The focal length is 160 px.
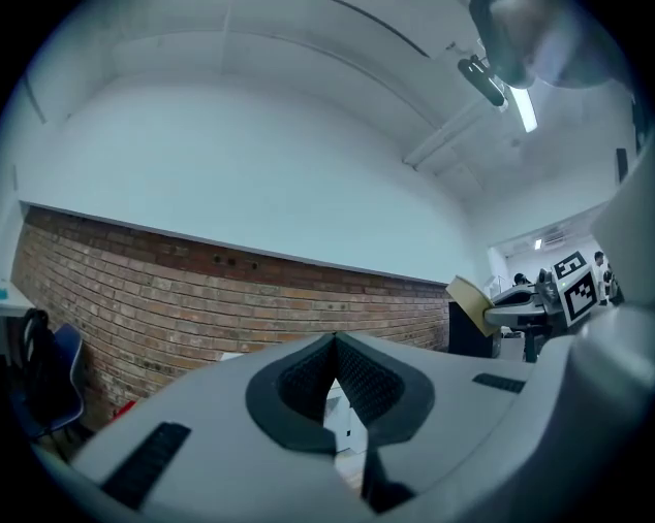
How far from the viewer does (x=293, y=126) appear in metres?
0.97

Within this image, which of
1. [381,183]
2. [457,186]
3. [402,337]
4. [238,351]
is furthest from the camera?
[457,186]

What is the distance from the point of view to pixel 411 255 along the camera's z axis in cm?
115.8

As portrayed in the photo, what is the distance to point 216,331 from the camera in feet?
2.09

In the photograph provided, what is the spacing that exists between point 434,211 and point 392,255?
3.525ft

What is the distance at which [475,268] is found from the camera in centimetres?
186.2

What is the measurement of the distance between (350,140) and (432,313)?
1.84 m

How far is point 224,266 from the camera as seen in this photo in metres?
0.73

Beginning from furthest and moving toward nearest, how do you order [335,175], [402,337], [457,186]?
[457,186], [402,337], [335,175]

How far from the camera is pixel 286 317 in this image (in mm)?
801

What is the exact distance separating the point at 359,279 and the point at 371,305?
0.21m

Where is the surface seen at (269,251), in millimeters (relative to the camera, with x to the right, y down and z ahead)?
(-277, -49, 715)

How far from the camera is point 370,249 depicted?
97.9cm

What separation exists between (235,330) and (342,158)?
1.36 m

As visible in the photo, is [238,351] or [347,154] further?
[347,154]

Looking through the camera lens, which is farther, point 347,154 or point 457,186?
point 457,186

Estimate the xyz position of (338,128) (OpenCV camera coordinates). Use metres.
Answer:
(0.097, -1.243, 1.185)

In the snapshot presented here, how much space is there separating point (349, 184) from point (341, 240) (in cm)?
46.8

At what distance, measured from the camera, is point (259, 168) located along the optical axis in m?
0.78

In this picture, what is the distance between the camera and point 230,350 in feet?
2.11

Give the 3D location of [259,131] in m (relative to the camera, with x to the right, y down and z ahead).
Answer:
(-0.467, -0.890, 0.833)

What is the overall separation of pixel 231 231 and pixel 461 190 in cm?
335.8

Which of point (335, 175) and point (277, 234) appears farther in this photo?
point (335, 175)
